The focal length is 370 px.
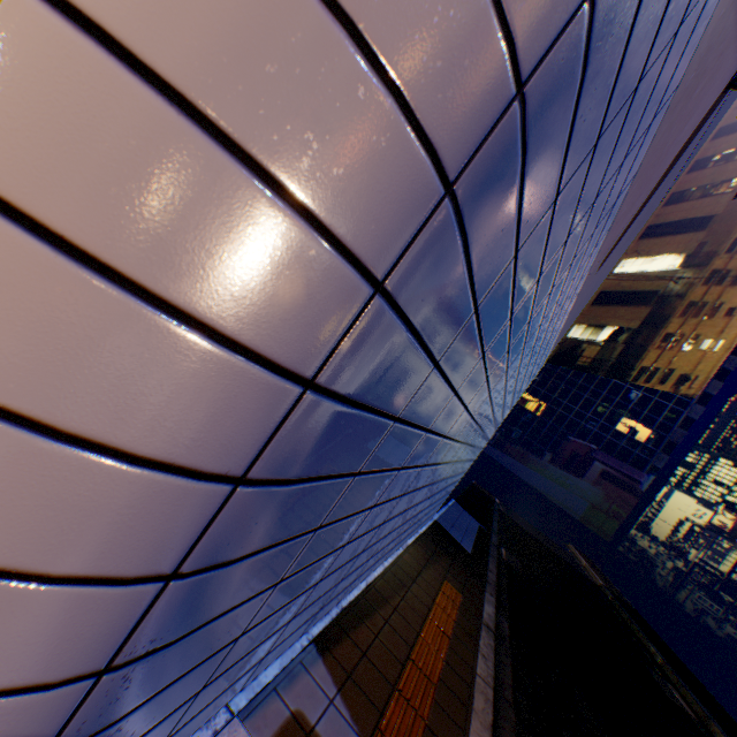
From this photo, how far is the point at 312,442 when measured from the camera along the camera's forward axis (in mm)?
1005

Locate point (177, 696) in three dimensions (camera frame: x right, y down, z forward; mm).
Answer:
(-691, 1189, 1337)

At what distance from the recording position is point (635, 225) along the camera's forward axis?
20.6 ft

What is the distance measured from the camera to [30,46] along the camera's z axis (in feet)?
1.67

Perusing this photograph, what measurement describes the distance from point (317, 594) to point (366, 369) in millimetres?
2061

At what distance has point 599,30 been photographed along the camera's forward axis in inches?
37.4

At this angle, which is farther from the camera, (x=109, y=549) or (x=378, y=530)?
(x=378, y=530)

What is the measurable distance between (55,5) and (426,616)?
543 centimetres

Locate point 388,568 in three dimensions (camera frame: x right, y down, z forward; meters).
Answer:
(0.27, 2.70, 4.97)

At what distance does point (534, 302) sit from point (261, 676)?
311 centimetres

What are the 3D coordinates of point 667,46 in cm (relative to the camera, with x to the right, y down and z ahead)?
(123, -132, 151)

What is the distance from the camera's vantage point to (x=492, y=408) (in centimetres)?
462

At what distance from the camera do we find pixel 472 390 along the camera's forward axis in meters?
2.64

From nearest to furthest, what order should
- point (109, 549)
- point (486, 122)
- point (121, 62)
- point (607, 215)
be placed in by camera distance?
point (121, 62) < point (109, 549) < point (486, 122) < point (607, 215)

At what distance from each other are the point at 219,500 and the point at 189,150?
70 cm

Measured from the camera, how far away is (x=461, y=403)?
8.39 ft

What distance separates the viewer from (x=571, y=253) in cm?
262

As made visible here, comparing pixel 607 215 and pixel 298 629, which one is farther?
pixel 607 215

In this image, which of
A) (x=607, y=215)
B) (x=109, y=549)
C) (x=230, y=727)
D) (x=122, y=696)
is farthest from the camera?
(x=607, y=215)

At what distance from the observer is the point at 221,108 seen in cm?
58

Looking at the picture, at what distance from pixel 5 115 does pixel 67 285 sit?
234mm

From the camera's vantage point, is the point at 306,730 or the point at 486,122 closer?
the point at 486,122

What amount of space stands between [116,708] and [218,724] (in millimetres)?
1464
